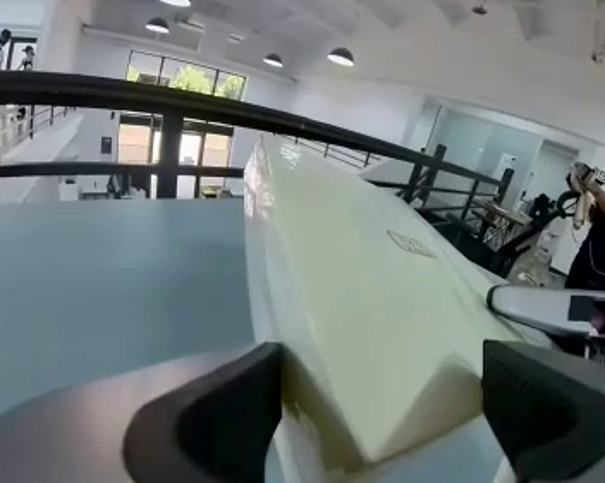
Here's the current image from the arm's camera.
<question>Tell me how far into the scene the box located at (353, 287) sits, measured from the camera.</question>
<answer>approximately 0.11 meters</answer>
<question>Between the spot at pixel (332, 55) and the spot at pixel (250, 35), which is further from where the shot was taken?</question>
<answer>the spot at pixel (250, 35)</answer>
<question>Is the spot at pixel (188, 28) more in the foreground than the spot at pixel (523, 61)?</question>
<answer>no</answer>
<question>quick q: the spot at pixel (543, 310) farther from cam than the spot at pixel (401, 88)?</question>
<answer>no</answer>
<question>The spot at pixel (597, 329) is less than 0.05 meters from camera, true?</question>
<answer>no</answer>
<question>how far the box located at (353, 287) from the spot at pixel (188, 28)</question>
<answer>approximately 6.42 meters</answer>
